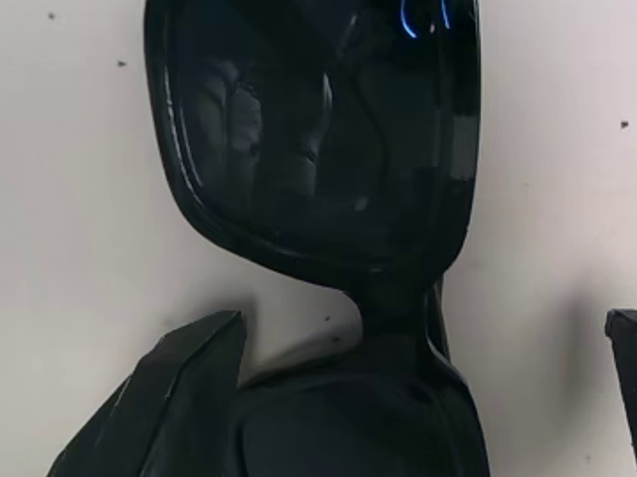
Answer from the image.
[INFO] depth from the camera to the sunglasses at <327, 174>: 12.7 cm
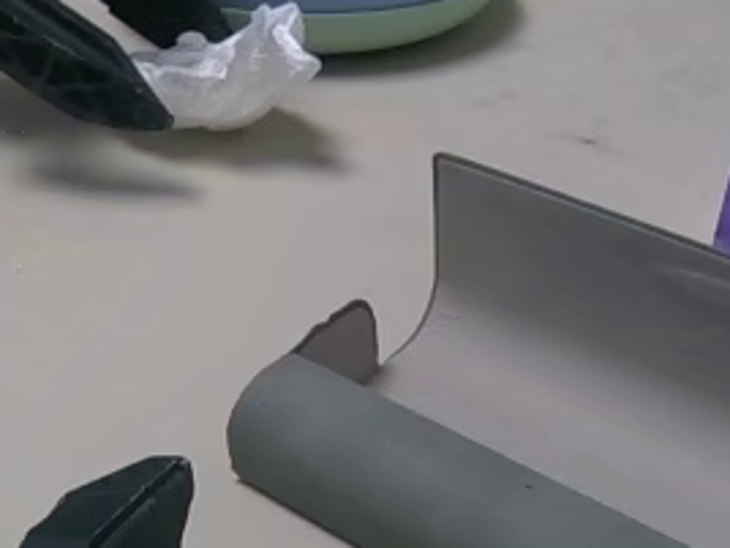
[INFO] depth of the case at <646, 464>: 26.0 cm
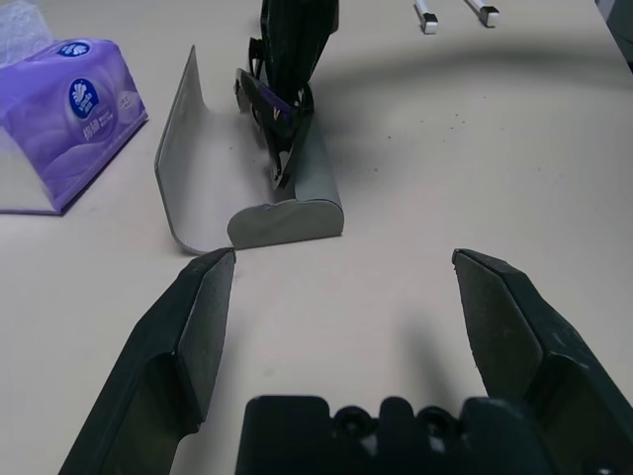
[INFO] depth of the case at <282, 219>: 19.3 cm
